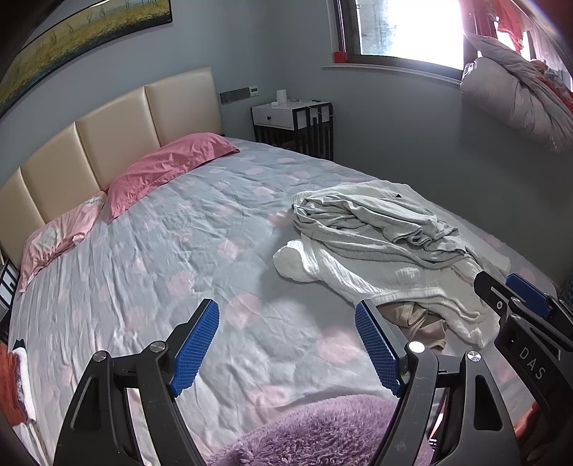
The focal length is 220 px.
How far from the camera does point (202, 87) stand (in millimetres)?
1088

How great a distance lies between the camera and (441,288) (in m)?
0.33

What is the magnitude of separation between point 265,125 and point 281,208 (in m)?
1.17

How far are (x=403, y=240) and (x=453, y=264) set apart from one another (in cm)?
12.1

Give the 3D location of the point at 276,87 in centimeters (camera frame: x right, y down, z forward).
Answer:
(-8.5, -131.7, 153.0)

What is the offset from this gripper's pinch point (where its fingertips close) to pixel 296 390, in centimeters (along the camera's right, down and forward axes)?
(1.5, 18.7, 14.7)

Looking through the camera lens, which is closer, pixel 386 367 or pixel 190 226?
pixel 386 367

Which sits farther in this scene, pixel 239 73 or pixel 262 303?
pixel 239 73

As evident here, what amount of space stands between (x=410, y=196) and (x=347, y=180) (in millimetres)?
219

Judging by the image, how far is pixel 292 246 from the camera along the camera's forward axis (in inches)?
17.11

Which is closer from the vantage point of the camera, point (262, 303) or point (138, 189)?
point (262, 303)

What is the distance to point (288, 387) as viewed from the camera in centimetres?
28.2

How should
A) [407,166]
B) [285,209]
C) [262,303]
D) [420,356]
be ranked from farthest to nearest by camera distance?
[407,166] > [285,209] > [262,303] > [420,356]

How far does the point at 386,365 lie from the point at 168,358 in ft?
0.28

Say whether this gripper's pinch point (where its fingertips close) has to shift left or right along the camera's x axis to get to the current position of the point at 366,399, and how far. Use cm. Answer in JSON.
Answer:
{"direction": "right", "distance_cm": 8.5}

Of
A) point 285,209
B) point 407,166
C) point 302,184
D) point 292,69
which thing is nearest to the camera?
point 285,209

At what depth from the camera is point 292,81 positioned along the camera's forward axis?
1.46 meters

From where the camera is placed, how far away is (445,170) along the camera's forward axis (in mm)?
1044

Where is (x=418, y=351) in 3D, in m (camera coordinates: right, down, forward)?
(0.051, 0.043, 0.067)

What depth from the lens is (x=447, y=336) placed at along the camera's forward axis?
28.7cm

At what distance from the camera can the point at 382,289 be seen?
0.36 metres

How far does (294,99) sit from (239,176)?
3.901 feet

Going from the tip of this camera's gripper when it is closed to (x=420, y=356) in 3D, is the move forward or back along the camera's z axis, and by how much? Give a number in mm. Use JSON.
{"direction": "back", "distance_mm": 66}

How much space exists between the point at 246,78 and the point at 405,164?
1.32 m

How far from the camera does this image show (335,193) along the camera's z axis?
1.762ft

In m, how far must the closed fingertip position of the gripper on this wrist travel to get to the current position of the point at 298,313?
0.26

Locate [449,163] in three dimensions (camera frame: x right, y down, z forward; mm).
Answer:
(987, -477, 997)
